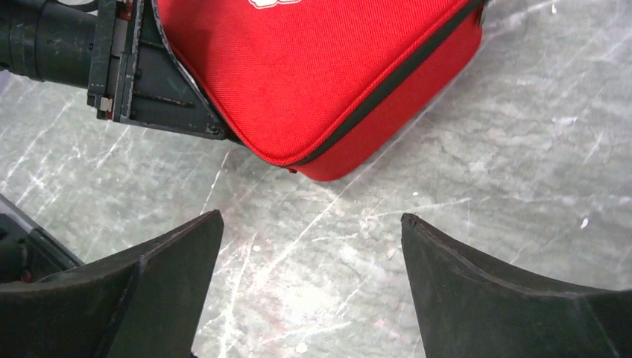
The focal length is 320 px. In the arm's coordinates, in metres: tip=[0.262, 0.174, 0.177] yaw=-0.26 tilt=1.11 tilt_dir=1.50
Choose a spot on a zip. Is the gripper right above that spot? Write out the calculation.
Zip: pixel (365, 108)
Spot straight below the gripper: (380, 232)
Error right in the image ≈ 0.011 m (measured in the arm's xy plane; from this camera angle, the point appears left of the landing spot)
Error up in the image ≈ 0.083 m
Image right, in the arm's axes = (cos(yaw), sin(yaw)) = (cos(-0.26), sin(-0.26)) = (0.966, -0.257)
Image up, in the arm's axes = (-sin(yaw), cos(yaw)) = (0.257, 0.966)
Move = error right × image right + error up × image up = 0.011 × (0.966, -0.257) + 0.083 × (0.257, 0.966) = (0.032, 0.077) m
Goal = tip + move = (0.262, 0.174) + (0.032, 0.077) = (0.294, 0.251) m
Distance to move = √(0.032² + 0.077²) = 0.083 m
Lined up (within 0.02 m)? 0.083 ≥ 0.02, so no
